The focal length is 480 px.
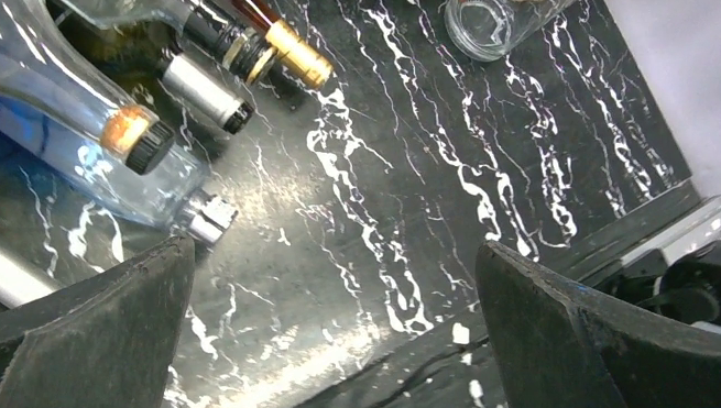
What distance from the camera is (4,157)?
1.109ft

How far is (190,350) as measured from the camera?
36.4 centimetres

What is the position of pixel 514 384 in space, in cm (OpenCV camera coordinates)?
(3.8, 4.5, 12.1)

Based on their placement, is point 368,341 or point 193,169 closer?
point 193,169

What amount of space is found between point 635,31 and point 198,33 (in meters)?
0.684

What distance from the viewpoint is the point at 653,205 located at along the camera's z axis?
2.105 ft

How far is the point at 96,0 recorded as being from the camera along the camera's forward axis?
0.257 metres

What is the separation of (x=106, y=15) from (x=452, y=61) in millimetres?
387

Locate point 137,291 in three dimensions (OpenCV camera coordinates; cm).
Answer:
(-5.2, 2.0, 10.8)

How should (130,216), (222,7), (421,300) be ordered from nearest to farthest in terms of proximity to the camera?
(222,7) < (130,216) < (421,300)

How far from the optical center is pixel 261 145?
42.7 cm

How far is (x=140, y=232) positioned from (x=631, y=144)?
61.7 cm

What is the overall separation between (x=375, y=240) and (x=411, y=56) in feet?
0.703

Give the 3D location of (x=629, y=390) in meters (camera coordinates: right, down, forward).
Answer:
(0.041, 0.028, 0.074)

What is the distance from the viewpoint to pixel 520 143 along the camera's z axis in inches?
22.19

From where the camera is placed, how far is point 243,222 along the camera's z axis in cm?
40.4

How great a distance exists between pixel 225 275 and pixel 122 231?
0.284 ft

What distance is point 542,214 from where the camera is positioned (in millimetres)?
551

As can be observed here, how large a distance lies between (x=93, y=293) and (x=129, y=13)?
226 mm

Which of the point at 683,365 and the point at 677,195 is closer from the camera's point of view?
the point at 683,365

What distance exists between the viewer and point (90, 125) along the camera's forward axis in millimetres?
221

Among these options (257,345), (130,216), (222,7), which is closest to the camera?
(222,7)
